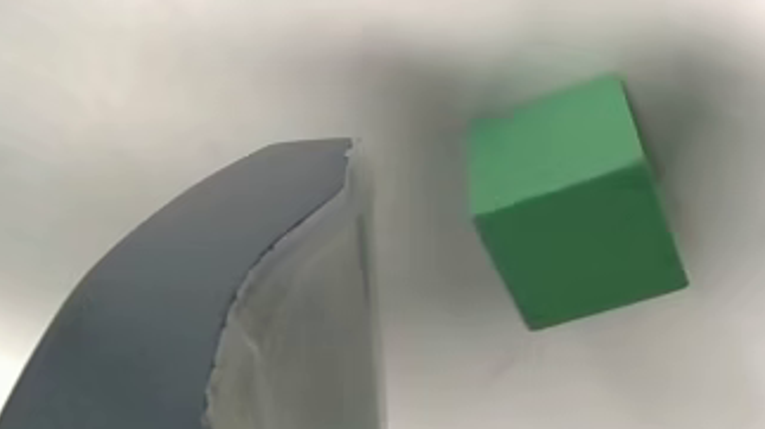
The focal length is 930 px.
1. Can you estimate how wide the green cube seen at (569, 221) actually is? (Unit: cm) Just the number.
3.9
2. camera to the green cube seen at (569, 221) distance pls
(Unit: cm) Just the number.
20.5
